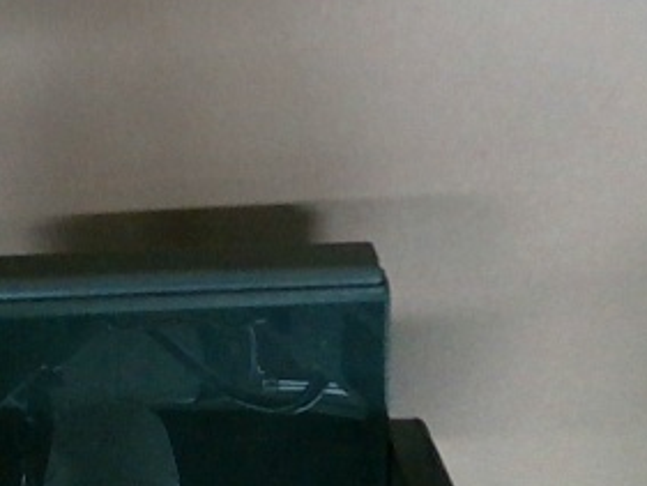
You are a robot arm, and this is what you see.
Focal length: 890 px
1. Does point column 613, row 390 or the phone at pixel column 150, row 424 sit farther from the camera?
Point column 613, row 390.
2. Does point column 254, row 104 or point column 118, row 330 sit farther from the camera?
Point column 254, row 104.
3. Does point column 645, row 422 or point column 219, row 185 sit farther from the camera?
Point column 645, row 422.
